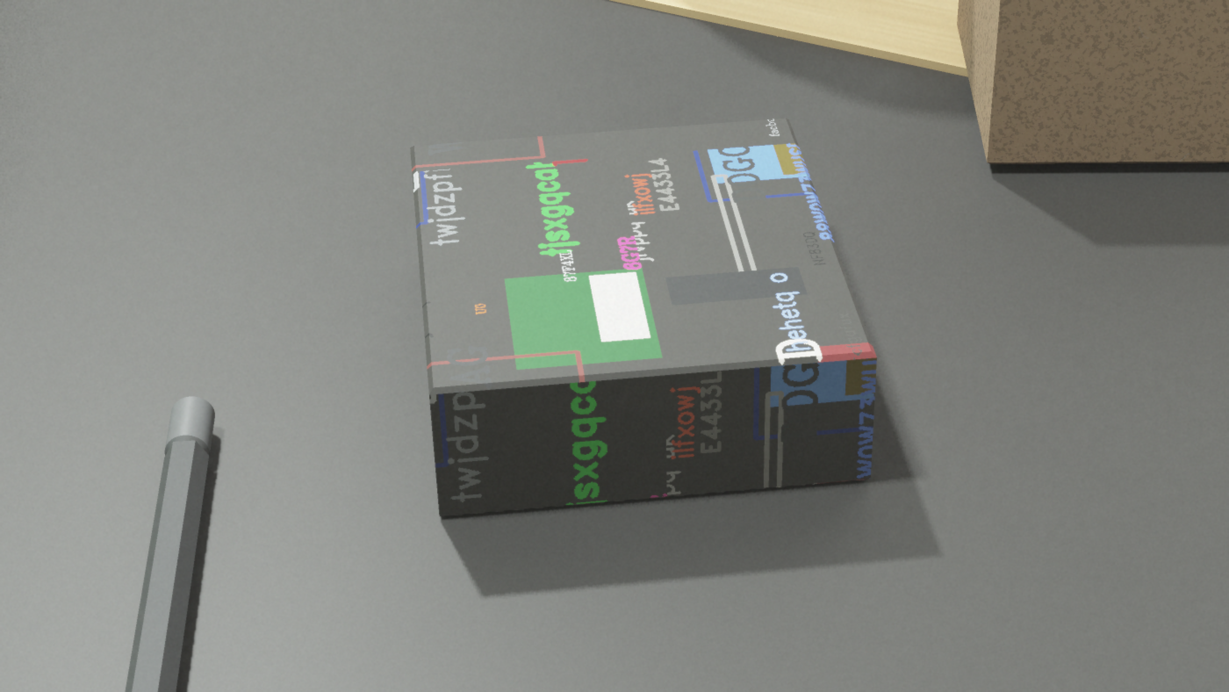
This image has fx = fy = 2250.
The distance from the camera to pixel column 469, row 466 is 38 centimetres.
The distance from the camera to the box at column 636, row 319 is 38 centimetres.
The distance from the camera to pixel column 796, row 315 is 38 centimetres.
